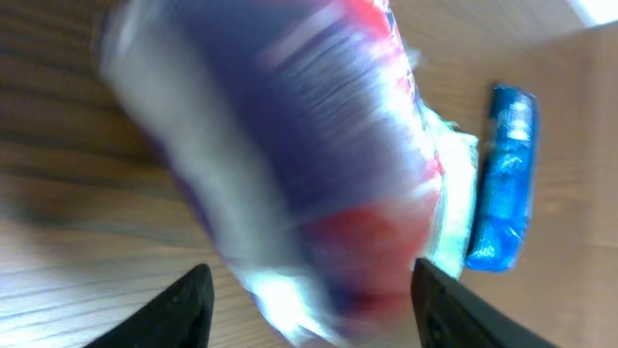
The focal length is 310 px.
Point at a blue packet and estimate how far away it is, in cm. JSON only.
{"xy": [500, 223], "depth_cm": 29.7}
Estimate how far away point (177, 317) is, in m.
0.07
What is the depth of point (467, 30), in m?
0.31
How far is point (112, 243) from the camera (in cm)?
12.9
